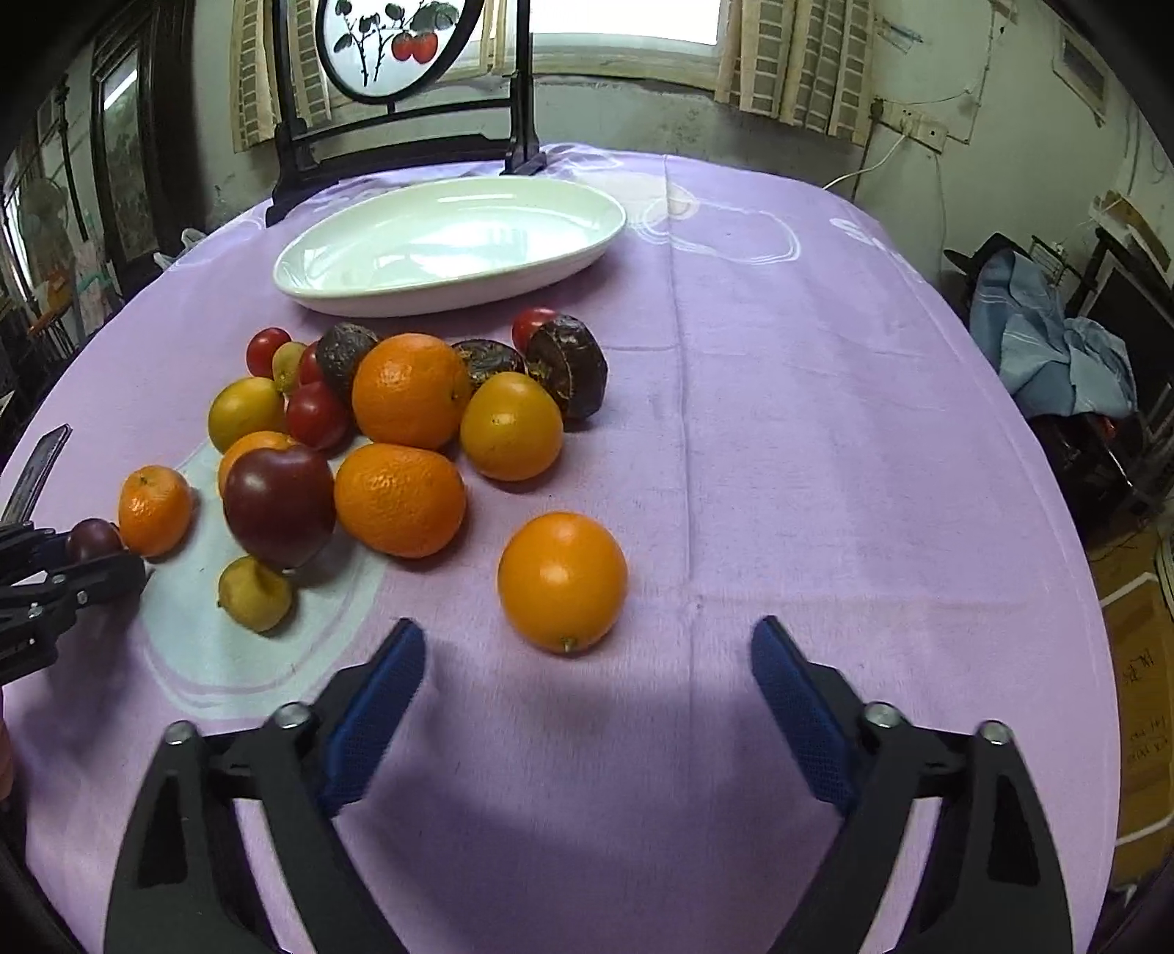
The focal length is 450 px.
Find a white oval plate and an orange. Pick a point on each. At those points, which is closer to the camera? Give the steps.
White oval plate: pixel (450, 243), depth ≈ 29.6 cm
Orange: pixel (560, 571), depth ≈ 11.5 cm
Depths: 11.5 < 29.6
Closer to the camera: orange
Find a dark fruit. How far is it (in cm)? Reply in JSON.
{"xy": [279, 494], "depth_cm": 11.2}
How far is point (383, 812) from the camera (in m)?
0.10
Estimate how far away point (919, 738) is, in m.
0.06
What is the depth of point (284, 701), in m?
0.11
